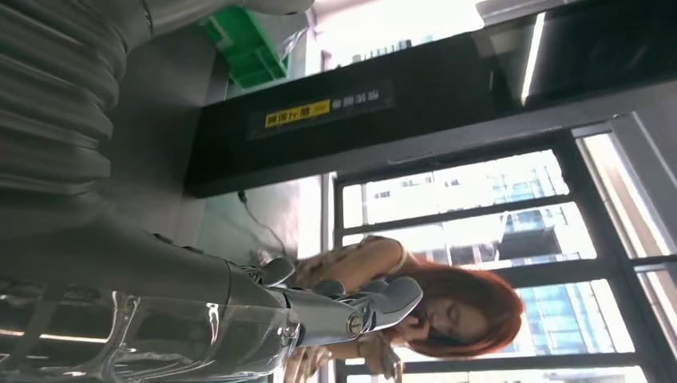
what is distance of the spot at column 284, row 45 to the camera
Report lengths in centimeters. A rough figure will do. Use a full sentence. Looking through the camera, the spot at column 284, row 45 is about 73 cm away.
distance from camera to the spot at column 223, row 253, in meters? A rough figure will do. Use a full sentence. The z-distance from the camera to the spot at column 223, row 253 is 0.60 m.
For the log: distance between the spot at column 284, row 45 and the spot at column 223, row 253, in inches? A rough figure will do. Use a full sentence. The segment joining the spot at column 284, row 45 and the spot at column 223, row 253 has a length of 17 in.
